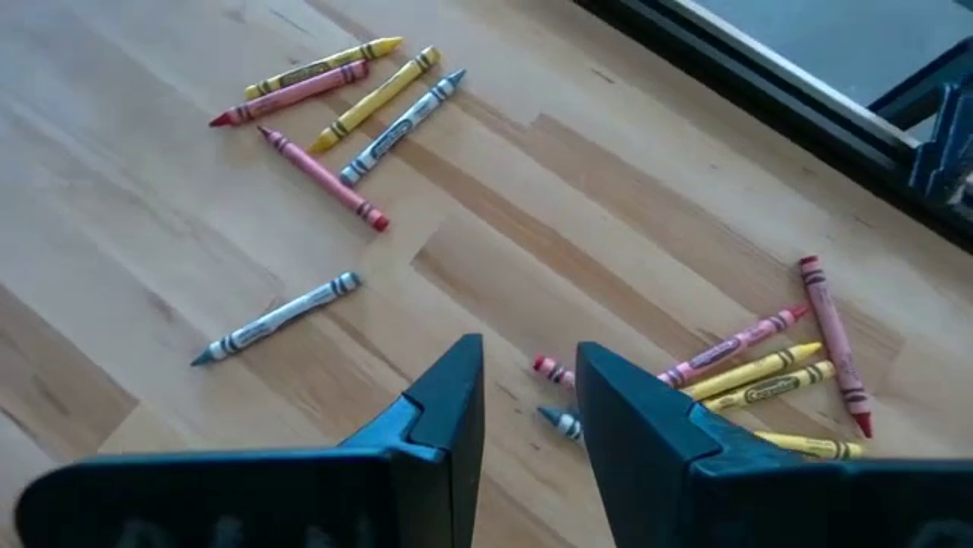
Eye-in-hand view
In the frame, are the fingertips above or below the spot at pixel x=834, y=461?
Above
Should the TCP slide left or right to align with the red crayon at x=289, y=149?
Left
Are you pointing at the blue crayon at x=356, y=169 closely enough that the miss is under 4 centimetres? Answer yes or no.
No
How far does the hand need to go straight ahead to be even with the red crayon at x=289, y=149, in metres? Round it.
Around 0.18 metres
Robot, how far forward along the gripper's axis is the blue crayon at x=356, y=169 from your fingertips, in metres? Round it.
Around 0.17 metres
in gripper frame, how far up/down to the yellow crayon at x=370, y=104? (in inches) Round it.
Up: 2 inches
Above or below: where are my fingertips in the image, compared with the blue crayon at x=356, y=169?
Below
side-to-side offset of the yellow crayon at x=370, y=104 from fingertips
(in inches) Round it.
Left: 3 inches
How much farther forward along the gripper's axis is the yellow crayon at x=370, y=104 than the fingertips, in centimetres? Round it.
Around 19 centimetres
